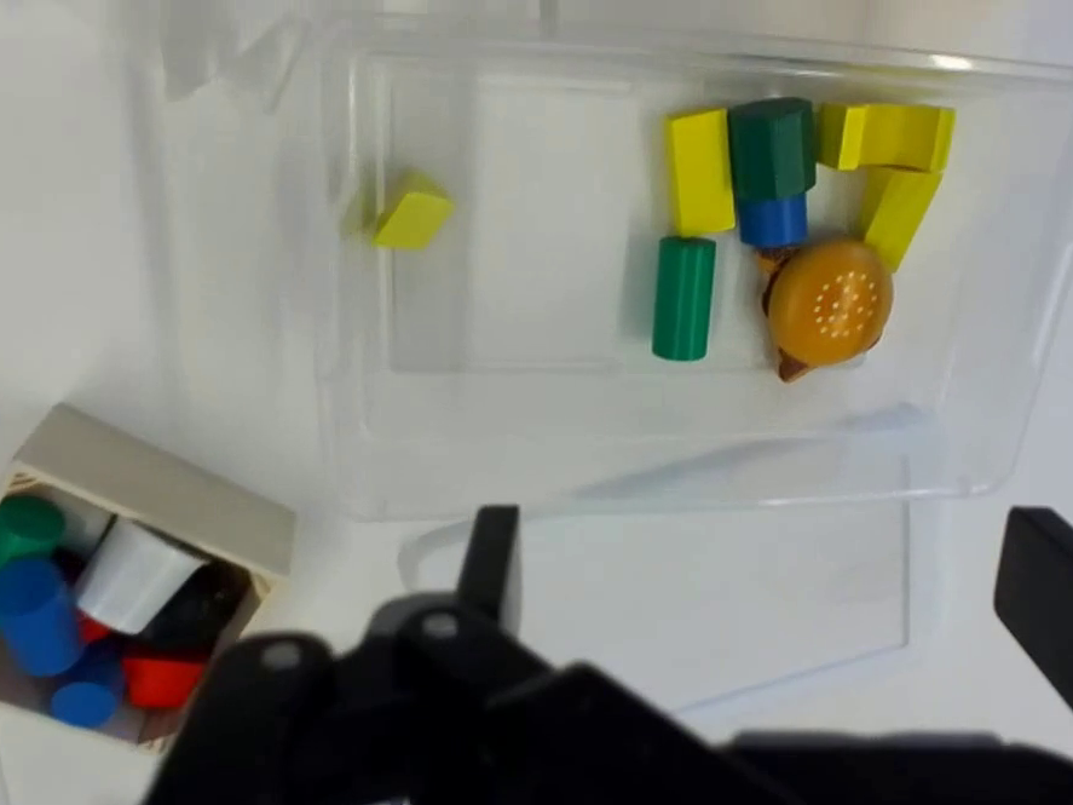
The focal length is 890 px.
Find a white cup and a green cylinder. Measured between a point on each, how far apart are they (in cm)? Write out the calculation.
White cup: pixel (140, 567), depth ≈ 41.3 cm
Green cylinder: pixel (22, 534), depth ≈ 39.6 cm
Difference in the image plane ≈ 4.7 cm
Depth difference = 41.3 - 39.6 = 1.7 cm
Straight-line distance = √(difference in the image plane² + depth difference²) = √(4.7² + 1.7²) = 5.0 cm
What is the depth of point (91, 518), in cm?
42.3
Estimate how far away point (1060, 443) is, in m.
0.590
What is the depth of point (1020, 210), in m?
0.508
